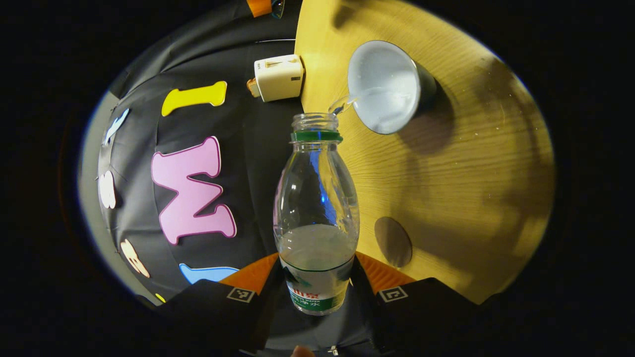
**Who is nearer to the camera, the point at [386, 289] or the round brown coaster located at [392, 241]?**
the point at [386, 289]

**Depth to the point at [262, 230], please. Use mm.**
475 mm

**Please give distance of the round brown coaster located at [392, 241] from the point at [397, 261]. Use mm.**
33 mm

**Quick one: depth of the point at [205, 271]? Use mm.**
370 mm

**Tell me which of the point at [410, 183] and the point at [397, 261] is more distant from the lens.**
the point at [397, 261]

**Judging by depth only, is the point at [257, 259] nearer to the viewer than the point at [368, 92]? Write 1 for yes and 0 for no.**
0

